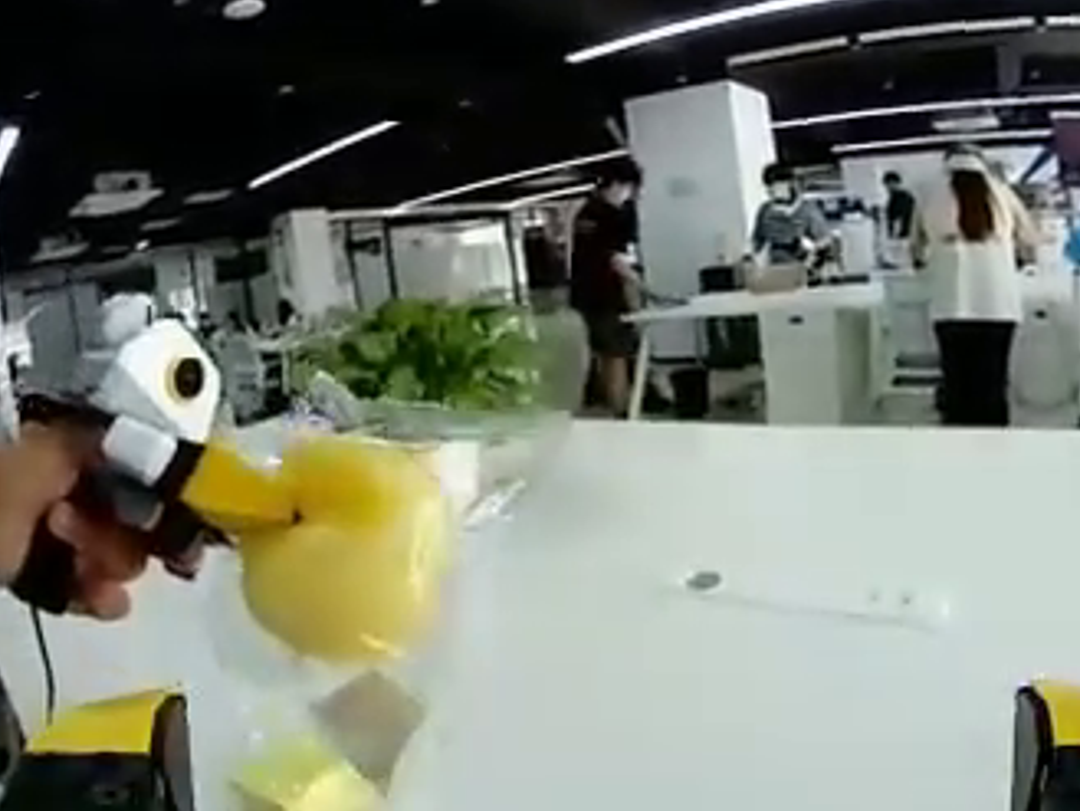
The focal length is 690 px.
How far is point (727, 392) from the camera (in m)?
4.55
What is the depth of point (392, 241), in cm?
567.4
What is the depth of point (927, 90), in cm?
532.4
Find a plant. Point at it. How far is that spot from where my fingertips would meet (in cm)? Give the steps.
Where the fingertips would meet: pixel (659, 681), depth ≈ 12.8 cm
Plant: pixel (418, 352), depth ≈ 89.2 cm
Ahead = object depth - fingertip depth = 89.2 - 12.8 = 76.4 cm
Right of the fingertips ≈ -25.3 cm
Down from the fingertips ≈ -11.7 cm
Total distance = √(ahead² + right² + down²) = √(76.4² + (-25.3)² + (-11.7)²) = 81.3 cm
